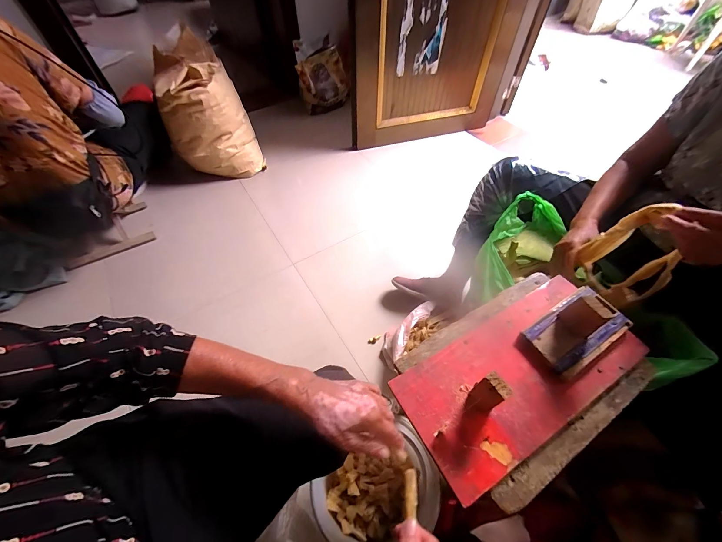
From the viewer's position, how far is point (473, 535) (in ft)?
1.96

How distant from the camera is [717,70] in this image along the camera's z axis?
55.5cm

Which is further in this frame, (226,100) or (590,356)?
(226,100)

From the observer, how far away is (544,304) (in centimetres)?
51.7

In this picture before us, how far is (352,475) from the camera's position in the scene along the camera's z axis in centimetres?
63.9

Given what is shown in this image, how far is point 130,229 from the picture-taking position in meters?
1.25

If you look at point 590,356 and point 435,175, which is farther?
point 435,175

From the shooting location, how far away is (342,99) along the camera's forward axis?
176.5cm

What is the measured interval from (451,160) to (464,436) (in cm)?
157.2

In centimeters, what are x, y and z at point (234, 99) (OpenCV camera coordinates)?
(-54.2, -73.3, 129.8)

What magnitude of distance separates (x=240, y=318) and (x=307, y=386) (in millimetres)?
772

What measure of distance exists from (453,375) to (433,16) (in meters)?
1.40

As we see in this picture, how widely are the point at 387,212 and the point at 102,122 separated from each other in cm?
124.0

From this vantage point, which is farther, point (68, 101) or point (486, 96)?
point (486, 96)

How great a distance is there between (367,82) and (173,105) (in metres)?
0.83

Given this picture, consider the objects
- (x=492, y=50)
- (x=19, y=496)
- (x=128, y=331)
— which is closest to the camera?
(x=19, y=496)

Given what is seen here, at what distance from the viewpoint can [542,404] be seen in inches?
16.74

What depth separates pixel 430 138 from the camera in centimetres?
160.4

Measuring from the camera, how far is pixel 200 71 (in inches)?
44.91

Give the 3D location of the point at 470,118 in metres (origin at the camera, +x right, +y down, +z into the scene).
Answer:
(0.590, -0.813, 1.623)

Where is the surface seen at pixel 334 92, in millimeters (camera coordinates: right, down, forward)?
(-149, -995, 1693)

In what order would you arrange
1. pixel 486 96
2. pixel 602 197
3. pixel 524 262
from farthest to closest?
pixel 486 96 → pixel 524 262 → pixel 602 197

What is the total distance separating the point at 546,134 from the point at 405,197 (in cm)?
123.8
